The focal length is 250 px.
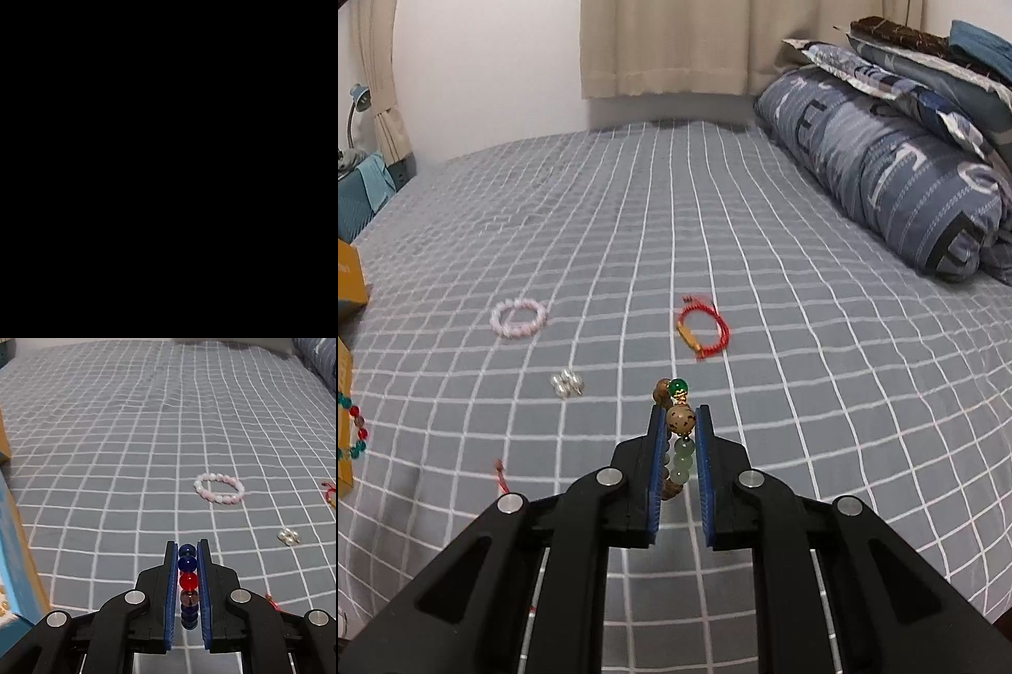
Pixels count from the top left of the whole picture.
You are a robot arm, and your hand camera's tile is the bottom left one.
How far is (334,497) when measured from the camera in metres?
0.368

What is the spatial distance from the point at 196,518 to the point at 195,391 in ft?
1.638

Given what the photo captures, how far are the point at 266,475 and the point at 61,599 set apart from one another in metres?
0.366

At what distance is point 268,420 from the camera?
58.5 centimetres

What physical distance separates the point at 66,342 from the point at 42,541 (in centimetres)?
111.3

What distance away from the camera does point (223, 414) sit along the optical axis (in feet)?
1.950

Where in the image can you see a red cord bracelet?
(335, 504)

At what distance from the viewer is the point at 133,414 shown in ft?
1.889

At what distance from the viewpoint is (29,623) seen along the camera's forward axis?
14.2 centimetres

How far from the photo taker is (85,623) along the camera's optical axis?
0.232 feet

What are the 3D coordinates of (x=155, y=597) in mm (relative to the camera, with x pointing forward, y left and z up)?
(81, 4, -31)

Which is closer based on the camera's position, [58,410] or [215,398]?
[58,410]

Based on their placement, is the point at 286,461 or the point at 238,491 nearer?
the point at 238,491

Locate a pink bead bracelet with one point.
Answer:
(198, 485)

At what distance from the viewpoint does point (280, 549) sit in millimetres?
300

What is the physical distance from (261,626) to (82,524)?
0.303 m

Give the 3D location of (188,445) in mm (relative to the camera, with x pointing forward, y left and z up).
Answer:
(475, -38, 116)

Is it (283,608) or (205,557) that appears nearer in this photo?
(205,557)

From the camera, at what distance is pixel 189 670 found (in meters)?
0.205
